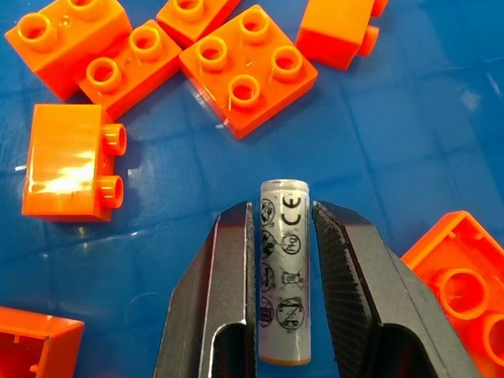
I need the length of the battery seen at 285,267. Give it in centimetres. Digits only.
5.1
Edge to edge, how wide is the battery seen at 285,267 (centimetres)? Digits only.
1.3
